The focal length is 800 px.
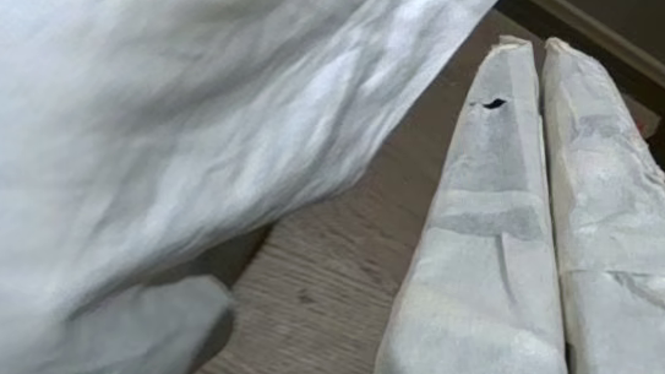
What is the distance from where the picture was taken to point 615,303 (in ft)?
0.249

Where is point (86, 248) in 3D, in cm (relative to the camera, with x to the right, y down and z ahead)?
(-6.1, 1.5, 21.8)

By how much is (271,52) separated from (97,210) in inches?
2.83

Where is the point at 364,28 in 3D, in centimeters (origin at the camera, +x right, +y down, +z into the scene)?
(1.3, -5.8, 28.8)

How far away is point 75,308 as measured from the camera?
0.222 meters

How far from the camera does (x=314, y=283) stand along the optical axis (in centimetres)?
87.9

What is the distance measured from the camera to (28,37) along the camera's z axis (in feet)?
0.643

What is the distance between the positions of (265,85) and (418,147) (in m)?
0.683

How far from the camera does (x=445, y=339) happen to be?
0.246 ft

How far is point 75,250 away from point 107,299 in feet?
0.086

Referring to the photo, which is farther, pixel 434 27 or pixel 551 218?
pixel 434 27

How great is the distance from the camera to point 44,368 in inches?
8.99

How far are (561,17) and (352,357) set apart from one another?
473 millimetres

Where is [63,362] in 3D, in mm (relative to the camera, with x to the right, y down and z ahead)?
(-70, 46, 231)

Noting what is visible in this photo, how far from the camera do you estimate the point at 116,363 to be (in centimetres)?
25.1

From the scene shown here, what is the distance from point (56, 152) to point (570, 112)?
5.57 inches

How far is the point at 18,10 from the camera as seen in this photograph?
19.4 centimetres

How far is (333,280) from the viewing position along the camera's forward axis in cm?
88.3
